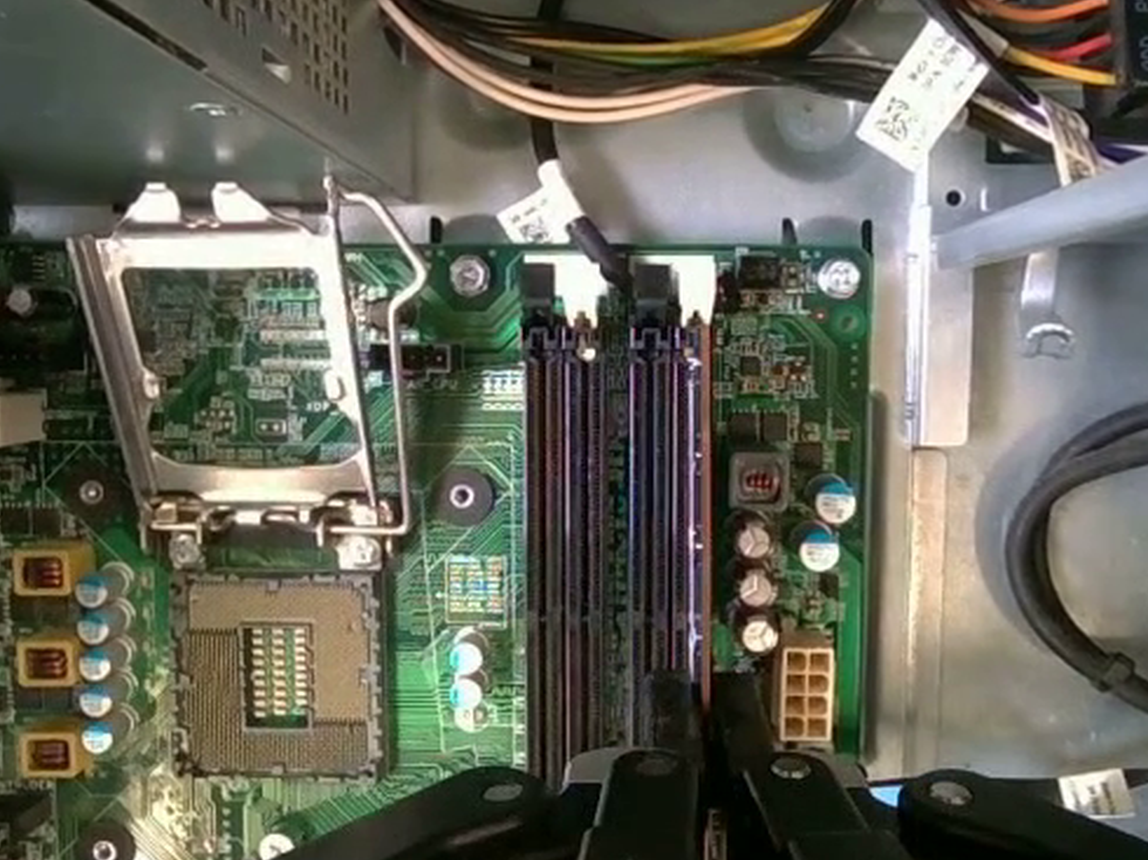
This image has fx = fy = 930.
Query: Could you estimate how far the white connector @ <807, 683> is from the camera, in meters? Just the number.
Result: 0.177
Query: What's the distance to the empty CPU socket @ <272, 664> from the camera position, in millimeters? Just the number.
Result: 185
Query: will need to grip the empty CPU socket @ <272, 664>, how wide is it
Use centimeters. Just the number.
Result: 3.9
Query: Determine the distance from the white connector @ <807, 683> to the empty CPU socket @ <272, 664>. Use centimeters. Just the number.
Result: 10.6
